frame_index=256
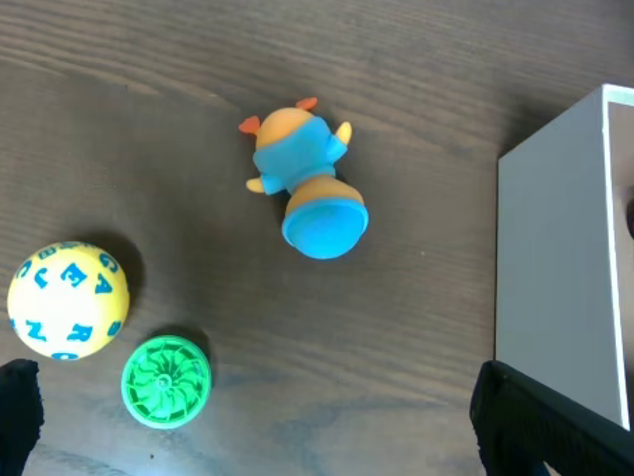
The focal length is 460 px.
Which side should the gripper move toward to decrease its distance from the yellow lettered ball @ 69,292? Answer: left
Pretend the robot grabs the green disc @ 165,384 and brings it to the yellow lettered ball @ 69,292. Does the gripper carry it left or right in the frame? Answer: left
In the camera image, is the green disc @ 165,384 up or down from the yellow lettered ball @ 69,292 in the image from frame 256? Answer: down
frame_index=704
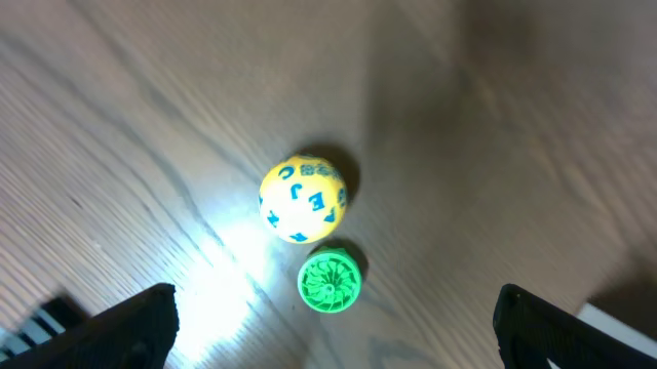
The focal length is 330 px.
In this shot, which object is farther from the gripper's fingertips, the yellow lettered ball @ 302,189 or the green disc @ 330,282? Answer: green disc
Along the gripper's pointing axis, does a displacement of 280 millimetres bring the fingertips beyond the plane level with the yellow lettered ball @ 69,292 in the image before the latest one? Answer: Yes.
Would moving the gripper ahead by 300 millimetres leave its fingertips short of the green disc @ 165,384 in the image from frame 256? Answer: No.
